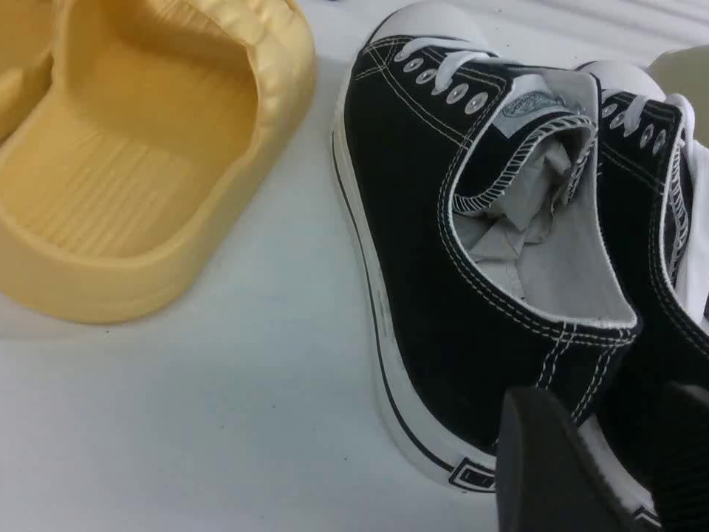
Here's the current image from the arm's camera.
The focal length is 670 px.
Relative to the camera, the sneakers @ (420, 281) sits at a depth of 0.223 meters.
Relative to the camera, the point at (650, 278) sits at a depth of 0.216 meters.
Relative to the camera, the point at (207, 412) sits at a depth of 0.220 meters.
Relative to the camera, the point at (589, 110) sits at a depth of 0.231 meters.
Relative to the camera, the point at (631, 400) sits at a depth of 0.215 meters.
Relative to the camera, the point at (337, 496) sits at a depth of 0.211 meters.
